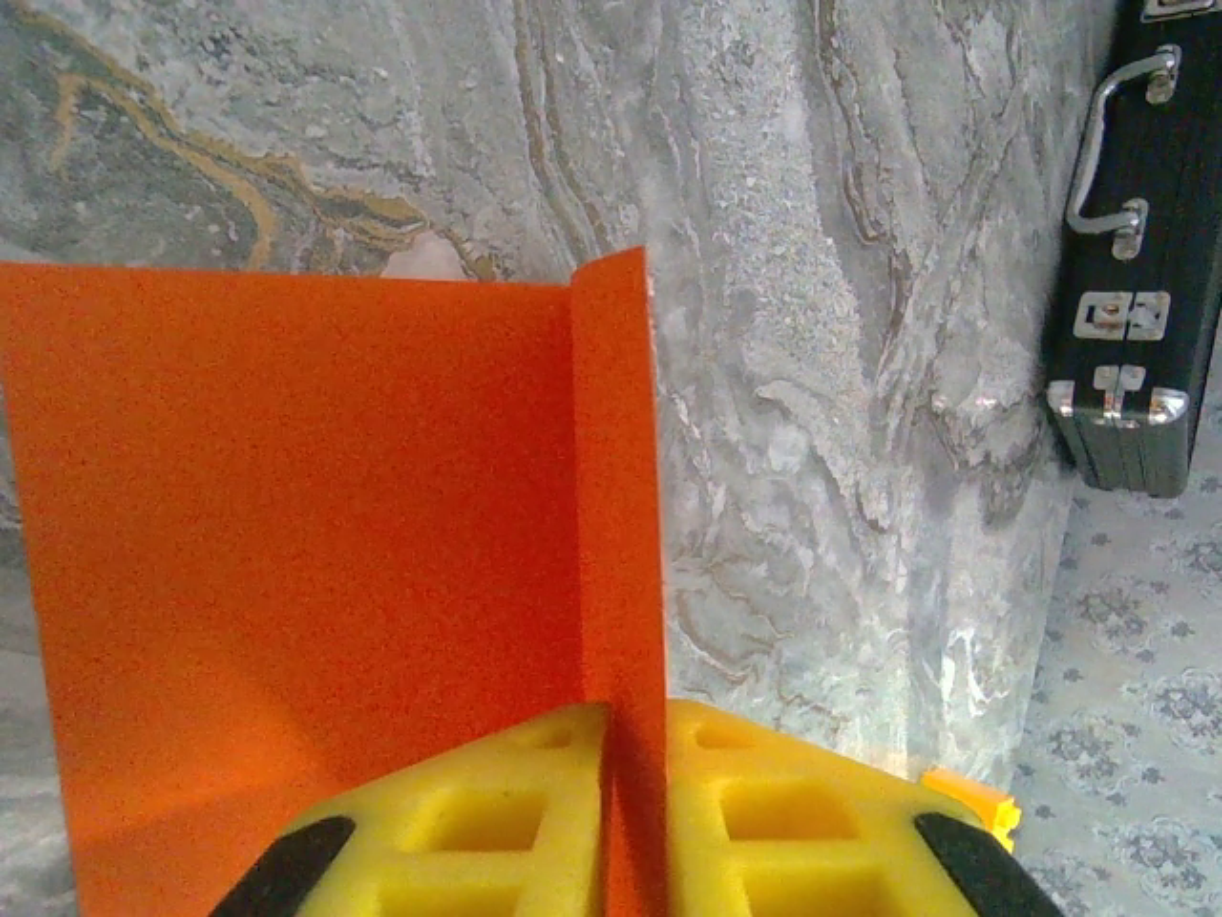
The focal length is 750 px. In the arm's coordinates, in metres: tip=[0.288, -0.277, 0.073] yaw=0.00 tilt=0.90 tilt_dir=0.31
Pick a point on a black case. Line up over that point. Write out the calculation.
Black case: at (1135, 319)
Where the gripper would land: (389, 626)
Offset right in the picture ≈ 0.415 m
Offset up in the picture ≈ 0.044 m
Picture right, in the arm's axes = (cos(yaw), sin(yaw)) = (cos(0.00), sin(0.00)) = (1.000, 0.000)
Picture up, in the arm's axes = (-sin(yaw), cos(yaw)) = (0.000, 1.000)
Move = offset right · picture right + offset up · picture up = 0.415 · (1.000, 0.000) + 0.044 · (0.000, 1.000) = (0.415, 0.044) m
New position = tip + move = (0.288, -0.277) + (0.415, 0.044) = (0.703, -0.233) m
Distance to move = √(0.415² + 0.044²) = 0.417 m
Already lined up (within 0.02 m)? 0.417 ≥ 0.02, so no
